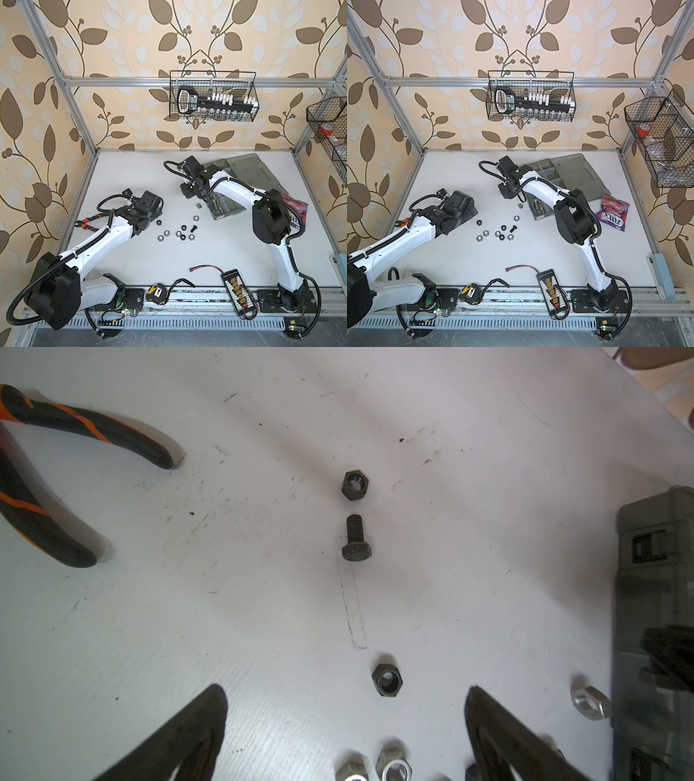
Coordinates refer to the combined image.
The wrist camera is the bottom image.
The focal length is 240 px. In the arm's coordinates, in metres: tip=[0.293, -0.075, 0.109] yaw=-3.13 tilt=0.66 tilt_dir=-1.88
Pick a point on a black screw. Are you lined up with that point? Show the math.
Black screw: pixel (356, 540)
Where the gripper would land if it went straight down: (314, 653)
Gap right in the image ≈ 0.031 m
Gap up in the image ≈ 0.083 m
Image right, in the arm's axes = (cos(yaw), sin(yaw)) = (cos(-3.13), sin(-3.13)) = (-1.000, -0.012)
Image up, in the arm's axes = (-sin(yaw), cos(yaw)) = (0.012, -1.000)
Move = gap right * image right + gap up * image up = 0.031 * (-1.000, -0.012) + 0.083 * (0.012, -1.000) = (-0.030, -0.083) m
Target = tip + move = (0.293, -0.075) + (-0.030, -0.083) = (0.263, -0.158) m
Distance to move = sqrt((-0.030)^2 + (-0.083)^2) = 0.088 m
Lined up (within 0.02 m)? 0.088 >= 0.02, so no
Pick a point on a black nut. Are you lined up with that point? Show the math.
Black nut: pixel (388, 679)
Where the gripper would land if it went straight down: (314, 653)
Gap right in the image ≈ 0.058 m
Gap up in the image ≈ -0.022 m
Image right, in the arm's axes = (cos(yaw), sin(yaw)) = (cos(-3.13), sin(-3.13)) = (-1.000, -0.012)
Image up, in the arm's axes = (-sin(yaw), cos(yaw)) = (0.012, -1.000)
Move = gap right * image right + gap up * image up = 0.058 * (-1.000, -0.012) + (-0.022) * (0.012, -1.000) = (-0.058, 0.021) m
Target = tip + move = (0.293, -0.075) + (-0.058, 0.021) = (0.235, -0.054) m
Distance to move = sqrt((-0.058)^2 + 0.021^2) = 0.062 m
Lined up (within 0.02 m)? 0.062 >= 0.02, so no
